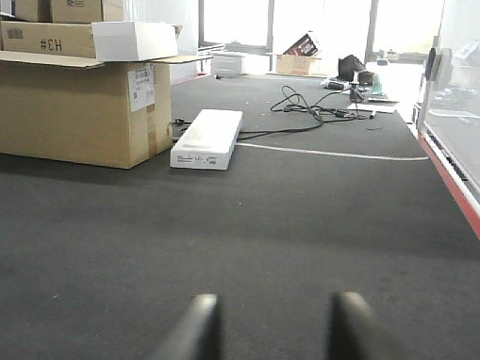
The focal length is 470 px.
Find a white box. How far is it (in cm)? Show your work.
Position in the image: (121, 41)
Opposite edges: (134, 22), (135, 60)
Apparent span = √((135 - 134)² + (60 - 22)²) = 38 px
Physical span ≈ 7.7 cm
Distance = focal length × physical span / apparent span = 470 × 7.7 / 38 = 95.2 cm
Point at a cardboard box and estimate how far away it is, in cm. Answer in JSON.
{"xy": [71, 40], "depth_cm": 123.9}
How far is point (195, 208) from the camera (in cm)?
90.8
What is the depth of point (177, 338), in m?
0.098
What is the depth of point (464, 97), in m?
1.286
